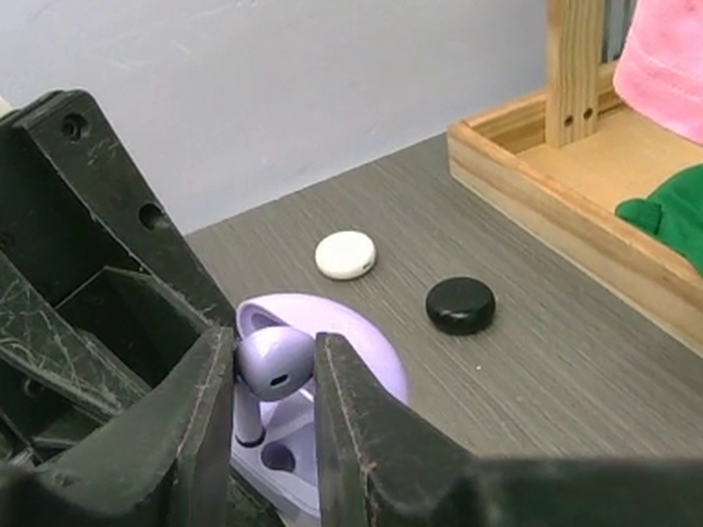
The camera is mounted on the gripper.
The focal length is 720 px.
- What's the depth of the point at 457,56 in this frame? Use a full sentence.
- The distance between the lens and the point at 457,56 is 779 millimeters.
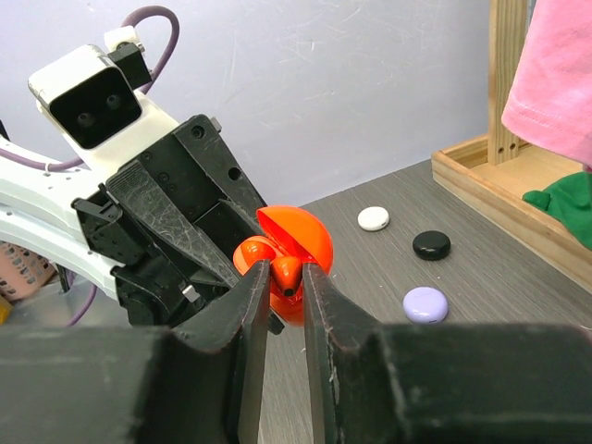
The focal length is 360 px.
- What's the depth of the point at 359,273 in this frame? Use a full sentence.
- The distance between the lens and the point at 359,273 is 506 millimeters.
